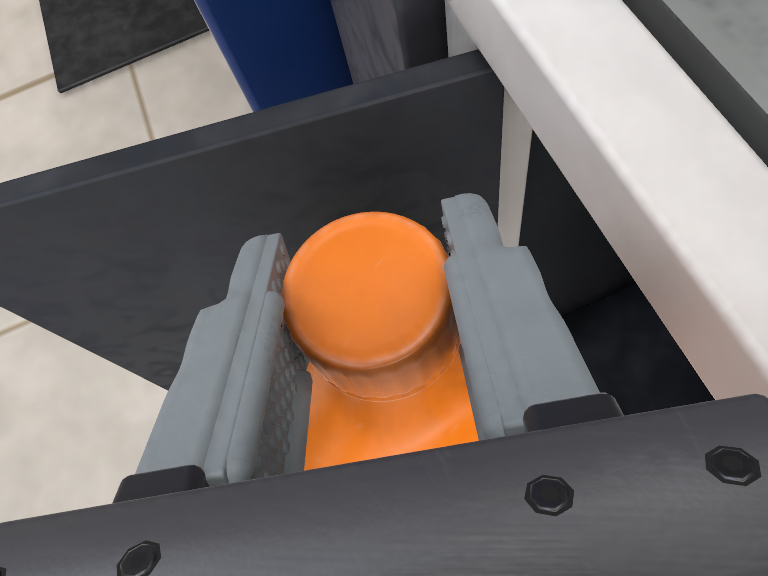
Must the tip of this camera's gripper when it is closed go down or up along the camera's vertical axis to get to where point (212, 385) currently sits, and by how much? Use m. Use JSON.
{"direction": "down", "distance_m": 0.023}

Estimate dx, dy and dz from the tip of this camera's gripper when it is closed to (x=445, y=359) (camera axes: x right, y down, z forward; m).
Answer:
(0.017, 0.023, -0.016)

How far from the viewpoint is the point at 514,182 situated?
1.405ft

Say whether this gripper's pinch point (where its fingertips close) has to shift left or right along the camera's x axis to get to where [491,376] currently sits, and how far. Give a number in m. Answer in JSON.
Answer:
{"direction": "right", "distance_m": 0.019}

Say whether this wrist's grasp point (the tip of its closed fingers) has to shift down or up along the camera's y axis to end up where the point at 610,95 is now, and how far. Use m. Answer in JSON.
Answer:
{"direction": "up", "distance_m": 0.062}

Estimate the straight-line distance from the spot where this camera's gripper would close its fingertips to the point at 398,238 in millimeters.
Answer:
23

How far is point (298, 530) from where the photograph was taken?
0.203 feet

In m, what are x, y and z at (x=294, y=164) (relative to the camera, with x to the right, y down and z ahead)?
(-0.047, -0.065, 0.315)

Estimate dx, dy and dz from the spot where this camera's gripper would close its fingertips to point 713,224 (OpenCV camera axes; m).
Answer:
(0.107, -0.013, 0.034)

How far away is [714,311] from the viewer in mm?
180

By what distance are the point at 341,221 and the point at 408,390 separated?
0.042 meters

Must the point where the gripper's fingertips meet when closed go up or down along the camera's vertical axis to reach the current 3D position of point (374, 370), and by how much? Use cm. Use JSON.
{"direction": "down", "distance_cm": 2.3}

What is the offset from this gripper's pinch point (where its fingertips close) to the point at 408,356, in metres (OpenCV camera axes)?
(0.008, 0.020, -0.033)

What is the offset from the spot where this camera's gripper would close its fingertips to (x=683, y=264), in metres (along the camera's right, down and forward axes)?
(0.097, -0.001, 0.033)

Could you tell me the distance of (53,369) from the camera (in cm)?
106.0

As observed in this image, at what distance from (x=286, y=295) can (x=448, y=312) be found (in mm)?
35

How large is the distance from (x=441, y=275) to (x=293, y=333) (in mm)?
34

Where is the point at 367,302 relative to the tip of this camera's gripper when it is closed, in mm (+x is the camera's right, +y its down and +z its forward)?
(0, 10, -27)

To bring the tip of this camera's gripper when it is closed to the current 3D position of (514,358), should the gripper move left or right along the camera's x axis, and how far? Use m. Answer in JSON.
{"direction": "right", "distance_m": 0.023}

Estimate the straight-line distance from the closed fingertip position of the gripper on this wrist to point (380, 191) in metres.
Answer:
0.208
